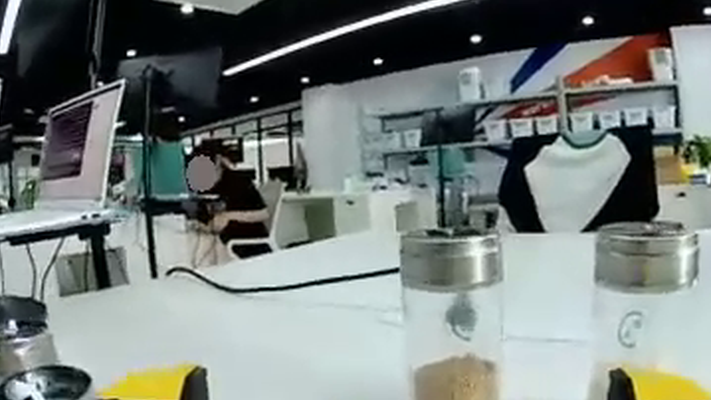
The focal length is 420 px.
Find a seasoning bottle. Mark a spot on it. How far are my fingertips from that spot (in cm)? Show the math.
Where the fingertips would meet: pixel (443, 356), depth: about 12.8 cm
Seasoning bottle: pixel (448, 266), depth: about 19.6 cm
Ahead = object depth - fingertip depth = 19.6 - 12.8 = 6.8 cm
Right of the fingertips: about 0.8 cm
Down from the fingertips: about -1.7 cm
Distance = sqrt(ahead^2 + right^2 + down^2) = sqrt(6.8^2 + 0.8^2 + (-1.7)^2) = 7.1 cm
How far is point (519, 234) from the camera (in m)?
1.003
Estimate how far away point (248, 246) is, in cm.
228.6
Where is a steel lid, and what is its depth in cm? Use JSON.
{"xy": [642, 256], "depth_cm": 15.8}
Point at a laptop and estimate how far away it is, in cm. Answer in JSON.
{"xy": [84, 121], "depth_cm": 63.3}
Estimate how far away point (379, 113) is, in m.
5.670
